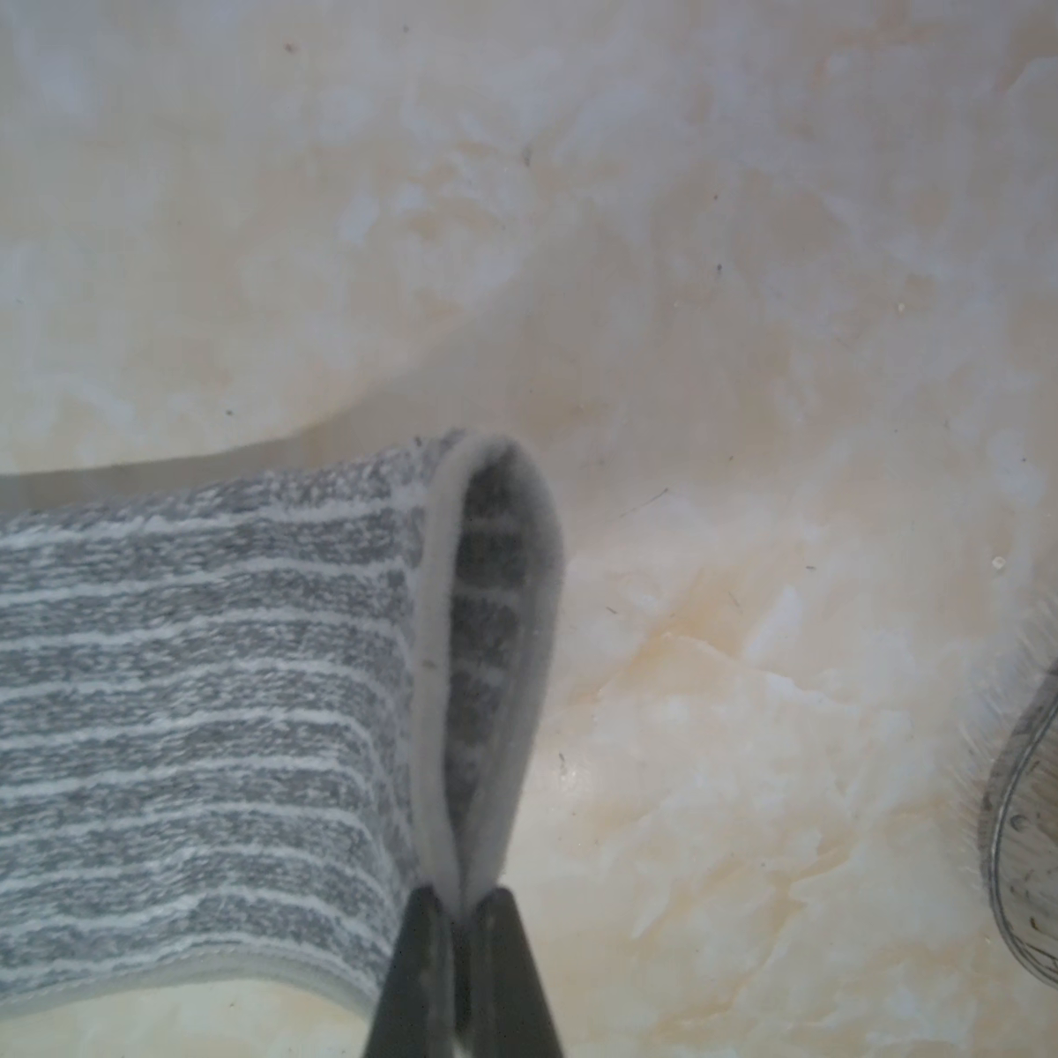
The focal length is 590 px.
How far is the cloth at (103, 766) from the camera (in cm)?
15.5
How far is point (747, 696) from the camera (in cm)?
18.3
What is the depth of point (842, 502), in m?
0.177
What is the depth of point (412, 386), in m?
0.156
